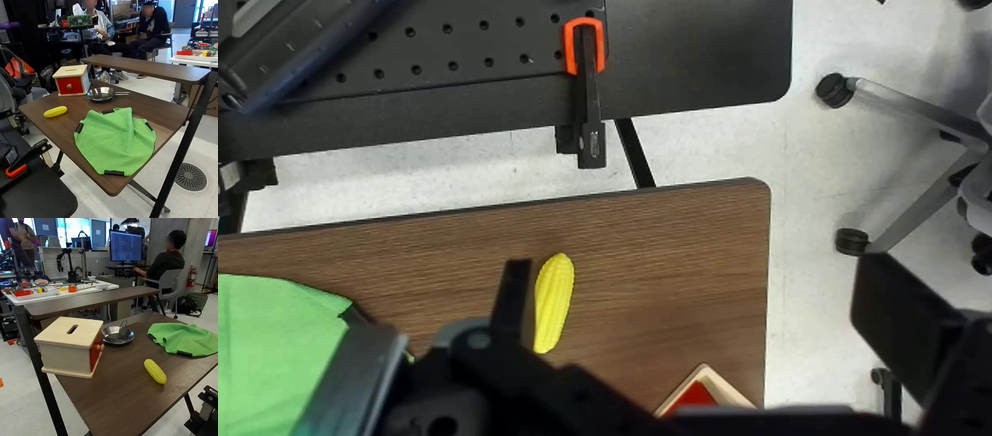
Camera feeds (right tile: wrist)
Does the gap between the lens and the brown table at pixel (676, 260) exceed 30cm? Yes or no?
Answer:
Yes
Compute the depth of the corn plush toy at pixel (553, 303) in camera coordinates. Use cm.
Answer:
~53.3cm
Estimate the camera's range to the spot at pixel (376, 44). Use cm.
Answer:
~40.9cm
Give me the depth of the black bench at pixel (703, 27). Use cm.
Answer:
~45.8cm
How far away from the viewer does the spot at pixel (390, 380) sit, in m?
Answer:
~0.100m
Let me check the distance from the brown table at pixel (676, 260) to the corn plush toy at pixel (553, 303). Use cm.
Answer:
~12.2cm
